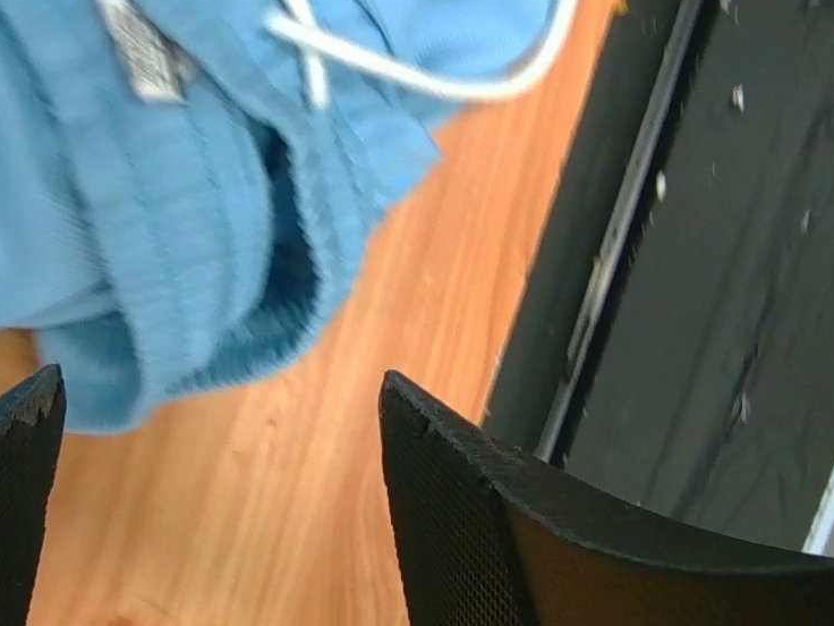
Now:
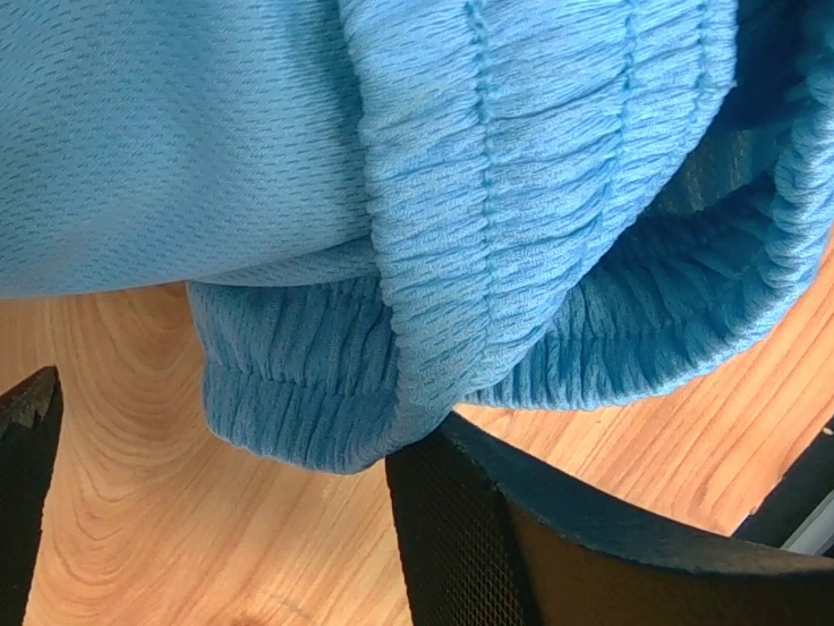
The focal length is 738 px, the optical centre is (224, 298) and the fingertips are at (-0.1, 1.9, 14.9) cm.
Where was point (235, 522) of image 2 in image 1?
[97, 533]
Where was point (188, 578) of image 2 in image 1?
[69, 587]
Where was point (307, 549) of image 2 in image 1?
[154, 550]
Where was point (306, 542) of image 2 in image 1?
[152, 544]
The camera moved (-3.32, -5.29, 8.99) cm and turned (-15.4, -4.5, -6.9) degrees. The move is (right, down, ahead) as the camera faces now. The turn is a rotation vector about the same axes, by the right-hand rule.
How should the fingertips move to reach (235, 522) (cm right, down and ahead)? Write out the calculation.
Same point in image 1: (97, 533)
Lens distortion: small
Corrected for the turn = (97, 533) rotated by (15.4, 4.5, 6.9) degrees = (146, 314)
Shift in y = 314 - 522 = -208 px
Pixels from centre = 314 - 298 = 16 px
Depth = (focal length * move down - pixels from centre * move ahead) / shift = (738 * (-5.29) - 16 * 8.99) / (-208) = (-3904.02 - 143.84) / (-208) = -4047.86 / (-208) = 19.5 cm
Right of the camera = (x - centre x) * depth / focal length = (235 - 224) * 19.5 / 738 = 0.3 cm
Down from the camera = (y - centre y) * depth / focal length = (522 - 298) * 19.5 / 738 = 5.9 cm
From the fingertips = (right, down, depth) - fingertips = (0.3, 5.9, 19.5) - (-0.1, 1.9, 14.9) = (0.4, 4.0, 4.6) cm
Would closing now pinch that exact spot? no
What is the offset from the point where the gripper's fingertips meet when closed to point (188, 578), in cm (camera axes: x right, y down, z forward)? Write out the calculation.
Same point in image 1: (69, 587)
Lens distortion: small
Corrected for the turn = (69, 587) rotated by (15.4, 4.5, 6.9) degrees = (117, 358)
Shift in y = 358 - 578 = -220 px
Pixels from centre = 358 - 298 = 60 px
Depth = (focal length * move down - pixels from centre * move ahead) / shift = (738 * (-5.29) - 60 * 8.99) / (-220) = (-3904.02 - 539.4) / (-220) = -4443.42 / (-220) = 20.2 cm
Right of the camera = (x - centre x) * depth / focal length = (188 - 224) * 20.2 / 738 = -1.0 cm
Down from the camera = (y - centre y) * depth / focal length = (578 - 298) * 20.2 / 738 = 7.7 cm
From the fingertips = (right, down, depth) - fingertips = (-1.0, 7.7, 20.2) - (-0.1, 1.9, 14.9) = (-0.9, 5.8, 5.3) cm
Would closing now pinch that exact spot? no
